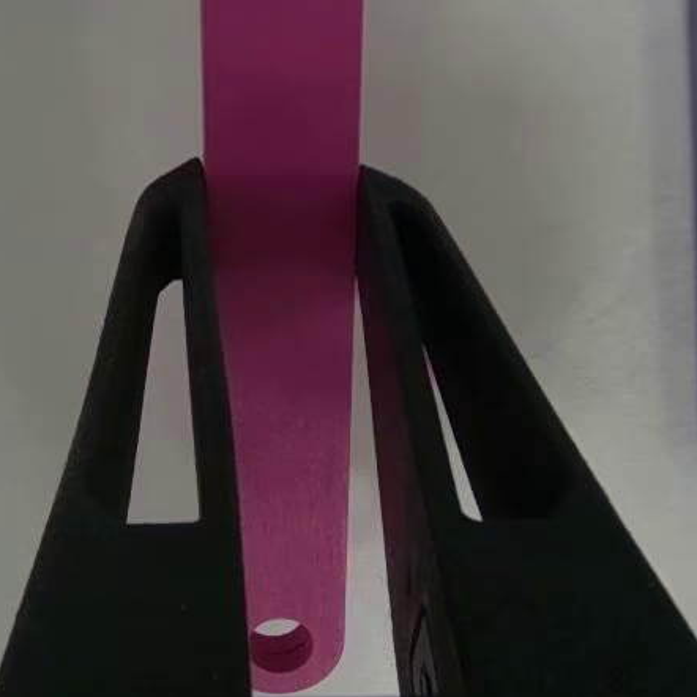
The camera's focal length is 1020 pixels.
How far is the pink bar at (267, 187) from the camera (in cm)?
11.8
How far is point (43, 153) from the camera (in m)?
0.158
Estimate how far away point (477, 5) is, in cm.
15.5
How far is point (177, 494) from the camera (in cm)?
16.4
